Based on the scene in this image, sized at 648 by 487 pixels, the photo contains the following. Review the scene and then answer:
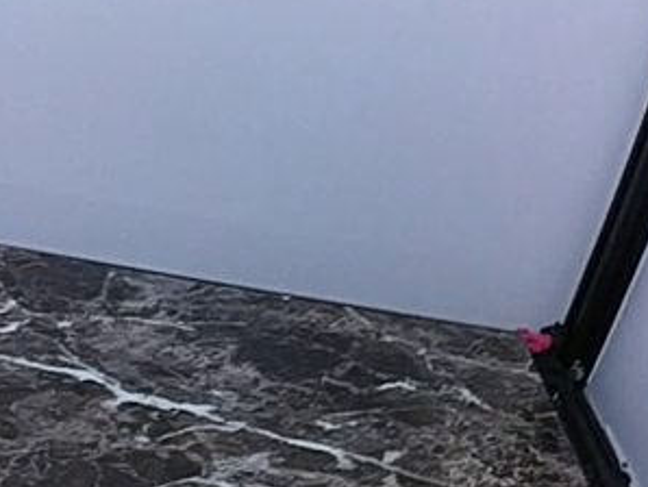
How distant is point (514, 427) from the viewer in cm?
46.3

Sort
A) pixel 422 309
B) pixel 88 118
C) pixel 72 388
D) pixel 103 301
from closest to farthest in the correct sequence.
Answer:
pixel 72 388, pixel 103 301, pixel 88 118, pixel 422 309

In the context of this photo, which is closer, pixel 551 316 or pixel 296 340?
pixel 296 340

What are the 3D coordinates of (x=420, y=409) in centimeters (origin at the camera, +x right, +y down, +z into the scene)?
(6.0, 10.5, 45.9)

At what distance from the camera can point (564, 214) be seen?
570 mm

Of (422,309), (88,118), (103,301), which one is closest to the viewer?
(103,301)

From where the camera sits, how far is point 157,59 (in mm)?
512

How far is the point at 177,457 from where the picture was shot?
37.7 cm

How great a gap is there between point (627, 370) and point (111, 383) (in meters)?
0.386

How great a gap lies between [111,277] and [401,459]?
0.819 ft

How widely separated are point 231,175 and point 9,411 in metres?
0.246

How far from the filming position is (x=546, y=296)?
0.602 metres

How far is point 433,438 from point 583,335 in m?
0.219

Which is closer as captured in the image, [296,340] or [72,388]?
[72,388]

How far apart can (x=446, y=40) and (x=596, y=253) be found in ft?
0.697

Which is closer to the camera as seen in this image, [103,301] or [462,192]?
[103,301]

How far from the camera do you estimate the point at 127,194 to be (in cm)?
55.4

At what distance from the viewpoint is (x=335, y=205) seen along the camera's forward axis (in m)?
0.563

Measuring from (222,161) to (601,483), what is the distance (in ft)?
1.152

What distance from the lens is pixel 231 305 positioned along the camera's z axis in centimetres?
52.7

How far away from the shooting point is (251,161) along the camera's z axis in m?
0.546

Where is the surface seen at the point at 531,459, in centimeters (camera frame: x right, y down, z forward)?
(12.7, 13.4, 43.4)

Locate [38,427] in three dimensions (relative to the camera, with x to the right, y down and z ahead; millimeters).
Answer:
(-155, 96, 373)
